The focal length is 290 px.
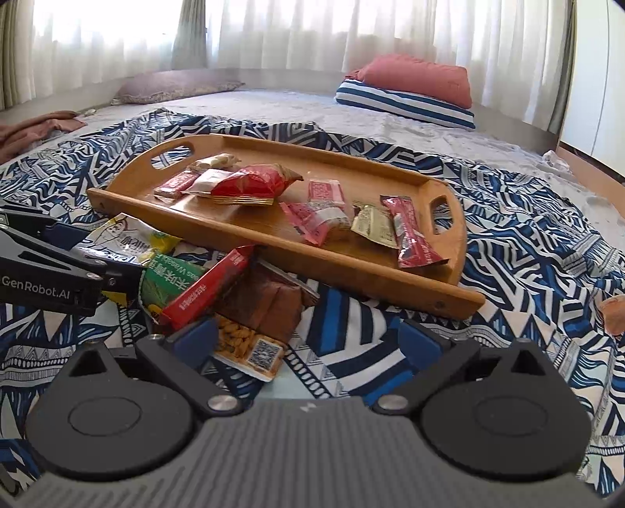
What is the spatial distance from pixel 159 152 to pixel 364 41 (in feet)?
4.931

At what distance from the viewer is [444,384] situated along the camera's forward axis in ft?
0.204

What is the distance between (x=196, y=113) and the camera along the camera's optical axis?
2.569 feet

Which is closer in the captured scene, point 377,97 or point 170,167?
point 170,167

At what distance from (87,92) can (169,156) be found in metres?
1.213

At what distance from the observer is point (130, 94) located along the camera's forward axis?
110.7cm

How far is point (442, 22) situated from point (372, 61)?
546 mm

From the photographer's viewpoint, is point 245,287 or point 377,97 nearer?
point 245,287

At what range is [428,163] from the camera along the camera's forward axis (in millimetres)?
476

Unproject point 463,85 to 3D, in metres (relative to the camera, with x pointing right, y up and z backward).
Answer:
(0.696, 0.744, -1.036)

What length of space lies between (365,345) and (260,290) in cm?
6.9

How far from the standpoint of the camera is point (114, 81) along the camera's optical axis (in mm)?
1092

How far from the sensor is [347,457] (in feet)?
0.135

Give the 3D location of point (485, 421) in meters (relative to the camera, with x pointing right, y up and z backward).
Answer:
(0.036, -0.035, -0.044)

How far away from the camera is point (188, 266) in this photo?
166 mm

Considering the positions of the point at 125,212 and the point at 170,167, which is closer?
the point at 125,212

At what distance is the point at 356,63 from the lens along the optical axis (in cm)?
136.3

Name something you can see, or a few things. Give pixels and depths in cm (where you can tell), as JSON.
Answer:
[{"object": "tray", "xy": [351, 258]}, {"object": "brown peanut pack", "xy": [265, 309], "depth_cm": 16.1}]
